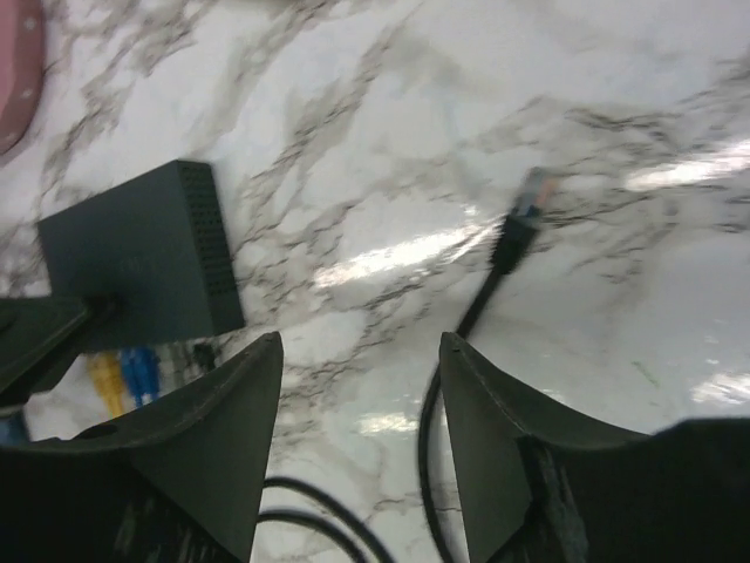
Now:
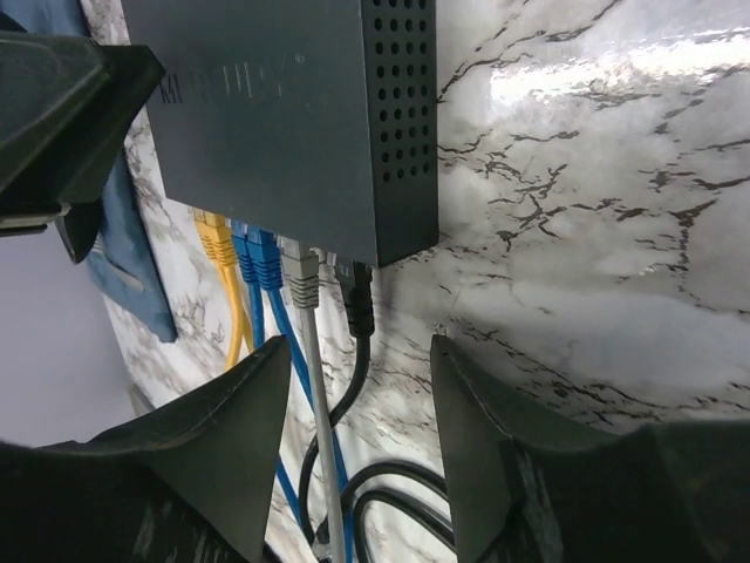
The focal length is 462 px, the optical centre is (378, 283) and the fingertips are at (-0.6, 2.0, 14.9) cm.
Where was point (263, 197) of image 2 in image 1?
[146, 325]
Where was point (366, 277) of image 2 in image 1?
[212, 356]
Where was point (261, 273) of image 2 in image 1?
[145, 383]
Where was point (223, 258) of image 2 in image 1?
[112, 390]
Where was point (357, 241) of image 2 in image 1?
[202, 328]
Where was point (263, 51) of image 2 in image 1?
[144, 249]
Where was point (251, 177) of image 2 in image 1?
[138, 316]
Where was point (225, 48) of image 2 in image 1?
[118, 251]
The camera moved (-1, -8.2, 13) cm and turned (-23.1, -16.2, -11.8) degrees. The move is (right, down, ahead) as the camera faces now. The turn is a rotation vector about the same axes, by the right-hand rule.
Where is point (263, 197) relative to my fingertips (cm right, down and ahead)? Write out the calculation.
Same point in image 1: (146, 325)
Lens distortion: small
Without the rotation = (146, 325) rotated by (23.1, 16.2, 11.8) degrees = (300, 104)
Shift in y = 104 − 197 = -93 px
Pixels from centre = 104 − 283 = -179 px
Depth = (focal length × move down − pixels from centre × move ahead) ÷ shift = (462 × (-8.2) − (-179) × 13) ÷ (-93) = (-3788.4 − (-2327)) ÷ (-93) = -1461.4 ÷ (-93) = 15.7 cm
Right of the camera = (x − centre x) × depth ÷ focal length = (263 − 378) × 15.7 ÷ 462 = -3.9 cm
Down from the camera = (y − centre y) × depth ÷ focal length = (197 − 283) × 15.7 ÷ 462 = -2.9 cm
From the fingertips = (right, down, depth) − fingertips = (-3.9, -2.9, 15.7) − (-0.6, 2.0, 14.9) = (-3.3, -4.9, 0.8) cm
Is that point where the fingertips would close? no
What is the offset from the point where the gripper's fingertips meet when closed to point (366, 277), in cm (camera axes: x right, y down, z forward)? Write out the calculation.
Same point in image 1: (212, 356)
Lens distortion: small
Without the rotation = (212, 356) rotated by (23.1, 16.2, 11.8) degrees = (356, 146)
Shift in y = 146 − 277 = -131 px
Pixels from centre = 146 − 283 = -137 px
Depth = (focal length × move down − pixels from centre × move ahead) ÷ shift = (462 × (-8.2) − (-137) × 13) ÷ (-131) = (-3788.4 − (-1781)) ÷ (-131) = -2007.4 ÷ (-131) = 15.3 cm
Right of the camera = (x − centre x) × depth ÷ focal length = (366 − 378) × 15.3 ÷ 462 = -0.4 cm
Down from the camera = (y − centre y) × depth ÷ focal length = (277 − 283) × 15.3 ÷ 462 = -0.2 cm
From the fingertips = (right, down, depth) − fingertips = (-0.4, -0.2, 15.3) − (-0.6, 2.0, 14.9) = (0.2, -2.2, 0.4) cm
Is that point where the fingertips would close? no
